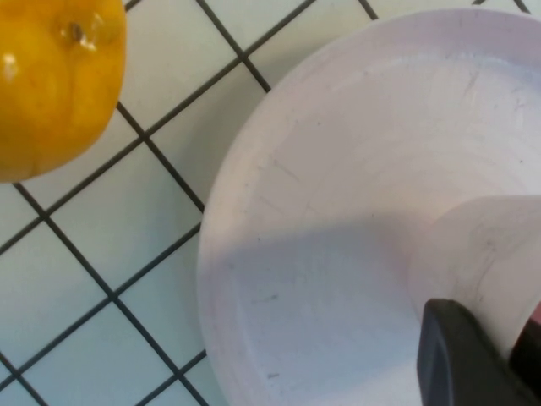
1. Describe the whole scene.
A large pale plate rests on a white surface marked with a grid of dark lines, with a shiny yellow-orange fruit-like item at the upper left. A smooth whitish object is at the right over the plate, next to dark parts at the lower right edge. A shadow falls across the lower part of the plate.
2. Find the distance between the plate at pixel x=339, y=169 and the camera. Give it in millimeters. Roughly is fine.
Roughly 198 millimeters.
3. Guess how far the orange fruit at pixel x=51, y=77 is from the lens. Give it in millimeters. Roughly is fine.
That's 136 millimeters.
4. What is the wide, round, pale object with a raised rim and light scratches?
Plate
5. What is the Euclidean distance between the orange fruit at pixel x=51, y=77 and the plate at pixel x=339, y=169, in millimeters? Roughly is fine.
Looks like 106 millimeters.
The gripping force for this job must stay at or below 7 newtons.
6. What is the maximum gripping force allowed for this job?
7 newtons
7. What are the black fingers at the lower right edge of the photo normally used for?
Gripping
